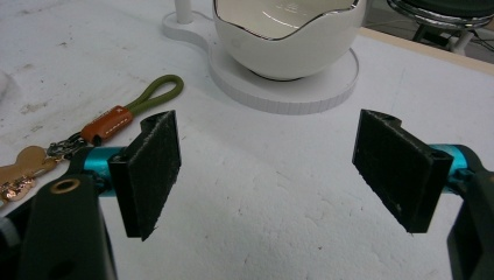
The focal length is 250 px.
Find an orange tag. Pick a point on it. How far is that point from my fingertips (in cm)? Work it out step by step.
Where the fingertips would meet: pixel (266, 154), depth: about 11.2 cm
Orange tag: pixel (115, 119), depth: about 20.9 cm
Forward = object depth - fingertip depth = 20.9 - 11.2 = 9.7 cm
Right of the fingertips: about -11.7 cm
Down from the fingertips: about -2.3 cm
Total distance = sqrt(forward^2 + right^2 + down^2) = sqrt(9.7^2 + (-11.7)^2 + (-2.3)^2) = 15.4 cm
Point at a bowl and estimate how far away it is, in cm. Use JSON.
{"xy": [286, 37], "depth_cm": 18.8}
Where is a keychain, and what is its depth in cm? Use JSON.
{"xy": [36, 160], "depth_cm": 18.7}
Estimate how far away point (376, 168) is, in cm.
9.6
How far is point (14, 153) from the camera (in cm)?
19.8
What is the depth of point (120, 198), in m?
0.07
